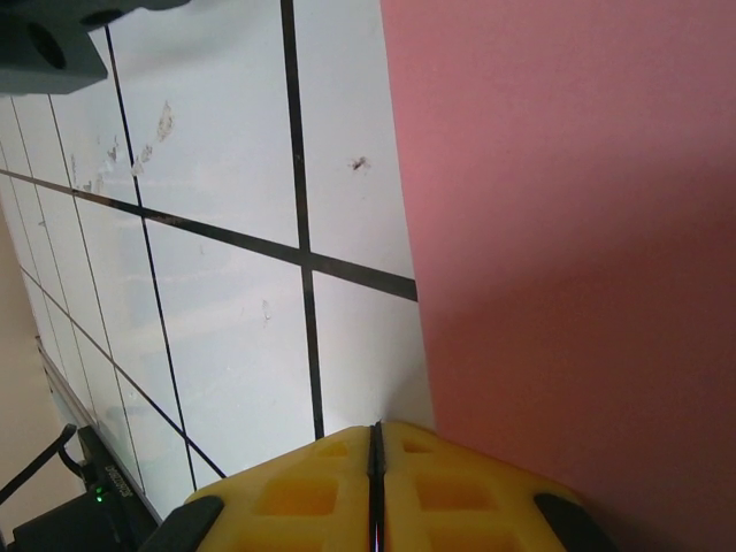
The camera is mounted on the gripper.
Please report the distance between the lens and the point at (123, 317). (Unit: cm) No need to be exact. 22 centimeters
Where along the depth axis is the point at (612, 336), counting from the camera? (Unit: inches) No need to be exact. 2 inches
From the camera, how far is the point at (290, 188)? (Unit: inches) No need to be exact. 4 inches
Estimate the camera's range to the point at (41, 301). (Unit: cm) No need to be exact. 42 centimeters
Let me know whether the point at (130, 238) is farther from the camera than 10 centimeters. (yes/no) yes
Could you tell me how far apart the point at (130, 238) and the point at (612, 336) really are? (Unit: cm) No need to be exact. 18 centimeters
